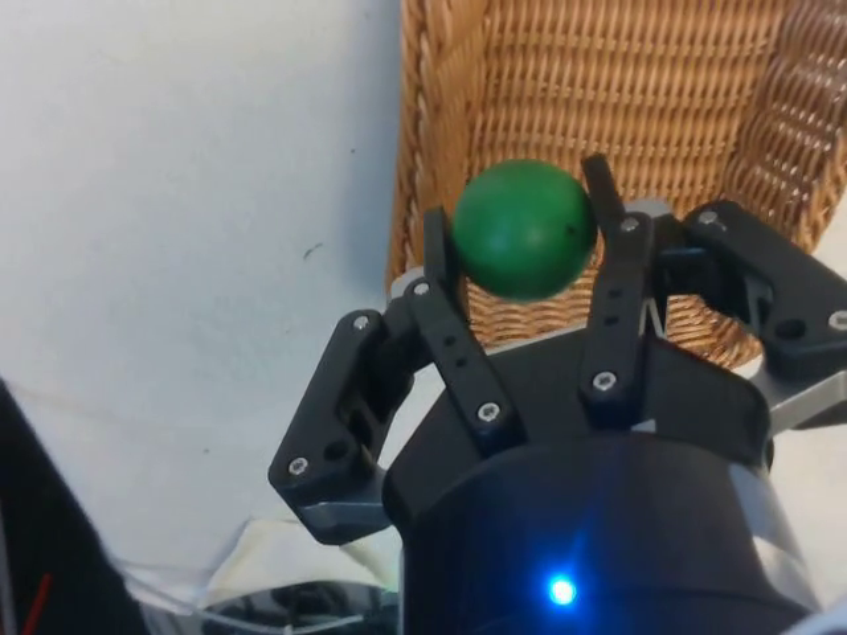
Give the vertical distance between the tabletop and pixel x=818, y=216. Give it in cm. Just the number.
5.5
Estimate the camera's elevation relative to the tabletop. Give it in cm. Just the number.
35.4
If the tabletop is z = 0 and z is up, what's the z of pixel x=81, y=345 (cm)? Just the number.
0.0
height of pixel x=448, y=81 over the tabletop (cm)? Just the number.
4.5
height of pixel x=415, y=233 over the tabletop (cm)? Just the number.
6.1
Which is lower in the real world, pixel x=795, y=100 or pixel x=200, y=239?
pixel x=200, y=239
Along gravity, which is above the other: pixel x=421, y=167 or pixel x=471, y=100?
pixel x=421, y=167
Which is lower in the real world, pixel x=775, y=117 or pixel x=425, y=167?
pixel x=775, y=117
